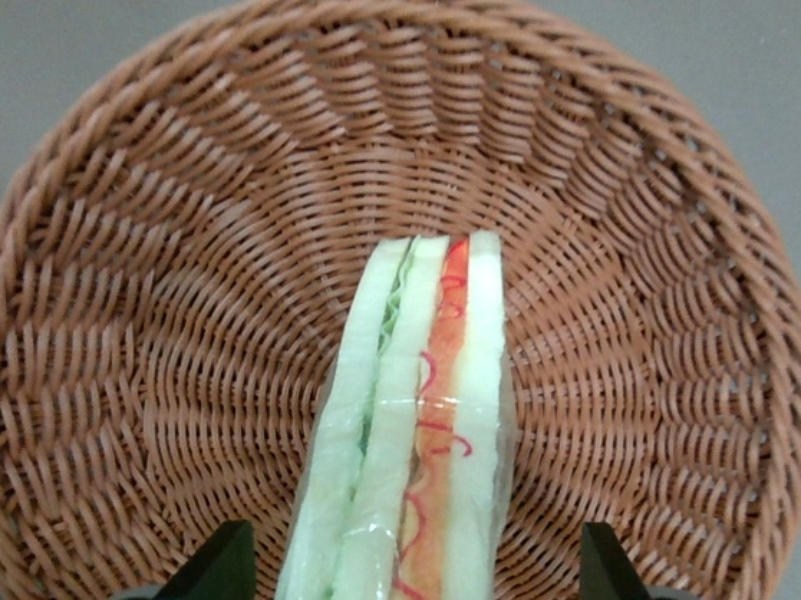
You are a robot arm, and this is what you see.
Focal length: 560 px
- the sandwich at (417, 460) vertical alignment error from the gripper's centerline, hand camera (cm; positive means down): -2.8
